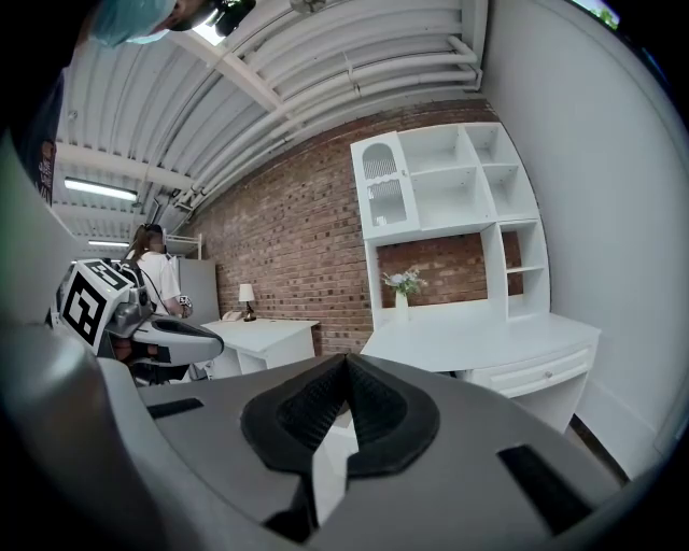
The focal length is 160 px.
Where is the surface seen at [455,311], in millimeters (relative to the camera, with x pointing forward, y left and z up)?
(916, -715, -247)

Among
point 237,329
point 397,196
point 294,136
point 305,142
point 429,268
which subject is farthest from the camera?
point 305,142

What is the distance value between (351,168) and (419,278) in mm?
1063

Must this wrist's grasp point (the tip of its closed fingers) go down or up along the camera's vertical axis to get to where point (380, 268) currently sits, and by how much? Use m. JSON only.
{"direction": "up", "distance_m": 0.088}

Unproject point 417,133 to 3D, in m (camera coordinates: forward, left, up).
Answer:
(0.787, -0.454, 0.880)

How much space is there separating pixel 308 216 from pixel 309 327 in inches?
38.04

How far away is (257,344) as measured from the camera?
860mm

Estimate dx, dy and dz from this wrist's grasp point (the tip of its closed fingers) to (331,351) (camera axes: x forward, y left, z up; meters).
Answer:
(1.223, 0.116, -0.628)

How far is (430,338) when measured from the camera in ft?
2.187

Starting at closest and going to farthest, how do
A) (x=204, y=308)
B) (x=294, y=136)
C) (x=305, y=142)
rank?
(x=294, y=136)
(x=305, y=142)
(x=204, y=308)

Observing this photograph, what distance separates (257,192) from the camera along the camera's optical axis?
5.579 ft

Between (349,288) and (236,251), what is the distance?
1571 millimetres

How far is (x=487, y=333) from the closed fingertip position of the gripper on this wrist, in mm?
829

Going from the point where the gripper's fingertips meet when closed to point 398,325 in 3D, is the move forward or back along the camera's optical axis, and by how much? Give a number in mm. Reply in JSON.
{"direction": "forward", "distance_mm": 820}

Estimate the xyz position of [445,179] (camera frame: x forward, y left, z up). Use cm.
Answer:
(81.2, -60.5, 57.1)

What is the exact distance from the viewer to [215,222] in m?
2.083

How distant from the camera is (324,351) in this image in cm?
135.2

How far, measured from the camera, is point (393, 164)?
813 mm

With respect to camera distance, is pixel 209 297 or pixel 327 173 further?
pixel 209 297

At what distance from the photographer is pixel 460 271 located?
96.9cm

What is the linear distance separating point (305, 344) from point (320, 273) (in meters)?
0.589

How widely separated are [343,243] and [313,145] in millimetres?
1139

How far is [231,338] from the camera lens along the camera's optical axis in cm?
97.5

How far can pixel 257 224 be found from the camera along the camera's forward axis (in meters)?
1.674

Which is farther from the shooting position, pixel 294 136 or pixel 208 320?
pixel 208 320

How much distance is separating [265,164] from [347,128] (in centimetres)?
109.3

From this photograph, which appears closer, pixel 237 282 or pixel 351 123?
pixel 351 123
